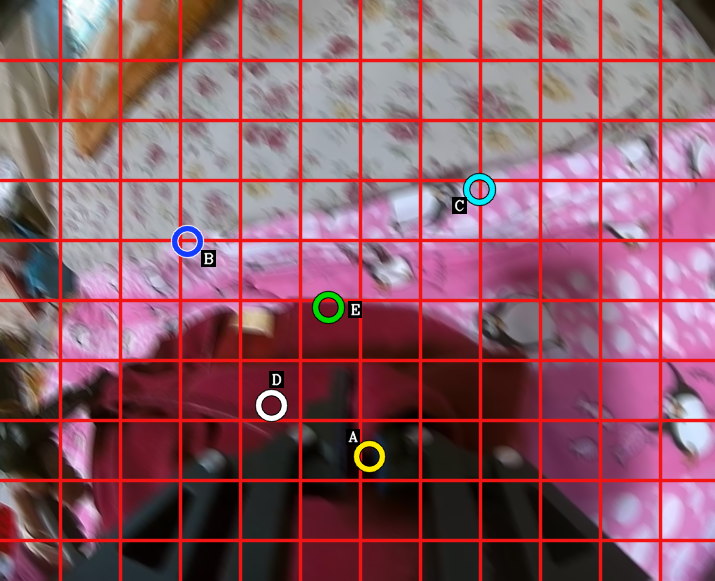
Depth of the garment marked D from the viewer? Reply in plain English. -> The depth is 13 cm.
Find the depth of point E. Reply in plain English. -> Close to 21 cm.
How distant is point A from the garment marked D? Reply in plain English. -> Close to 7 cm.
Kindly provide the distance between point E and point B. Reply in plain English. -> About 18 cm.
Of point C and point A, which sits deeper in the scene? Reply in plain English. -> Point C, by depth.
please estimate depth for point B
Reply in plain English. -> Maybe 27 cm.
